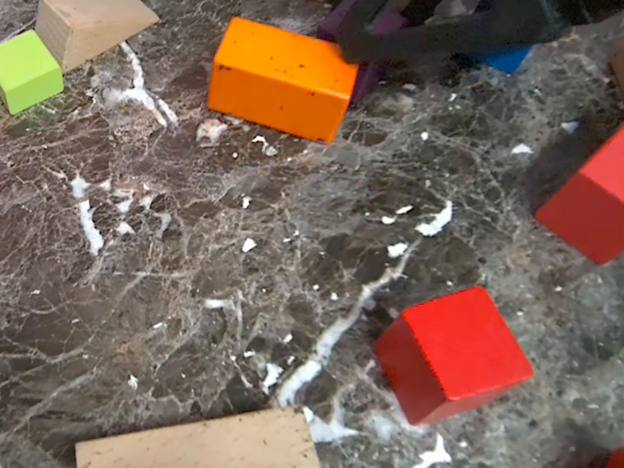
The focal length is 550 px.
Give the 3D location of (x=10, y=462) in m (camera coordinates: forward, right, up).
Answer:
(0.166, -0.100, -0.073)

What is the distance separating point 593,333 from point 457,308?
7.0cm

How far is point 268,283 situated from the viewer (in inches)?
8.84

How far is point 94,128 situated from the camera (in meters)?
0.243

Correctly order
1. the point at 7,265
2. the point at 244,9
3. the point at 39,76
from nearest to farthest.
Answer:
the point at 7,265 → the point at 39,76 → the point at 244,9

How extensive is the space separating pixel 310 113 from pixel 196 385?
0.121m

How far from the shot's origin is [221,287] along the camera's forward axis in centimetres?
21.9

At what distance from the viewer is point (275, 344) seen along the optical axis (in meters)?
0.213

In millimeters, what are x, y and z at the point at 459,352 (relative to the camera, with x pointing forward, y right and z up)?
(194, 42, -34)

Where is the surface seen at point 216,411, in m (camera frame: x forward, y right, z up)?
(0.194, -0.034, -0.059)

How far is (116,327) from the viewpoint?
0.655 ft

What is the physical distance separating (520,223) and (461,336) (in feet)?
0.278

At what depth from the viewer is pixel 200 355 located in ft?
0.665

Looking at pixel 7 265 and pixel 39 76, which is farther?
pixel 39 76

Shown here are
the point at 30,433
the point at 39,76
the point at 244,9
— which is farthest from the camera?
the point at 244,9

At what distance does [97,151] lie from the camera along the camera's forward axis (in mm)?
237

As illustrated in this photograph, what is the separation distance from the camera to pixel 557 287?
0.830ft

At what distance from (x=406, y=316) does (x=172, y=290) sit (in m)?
0.083

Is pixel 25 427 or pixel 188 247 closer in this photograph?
pixel 25 427

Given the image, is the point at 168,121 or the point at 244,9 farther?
the point at 244,9

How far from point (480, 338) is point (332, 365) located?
48mm

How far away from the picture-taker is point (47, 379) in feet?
0.600

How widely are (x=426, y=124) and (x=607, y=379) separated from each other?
0.386 ft
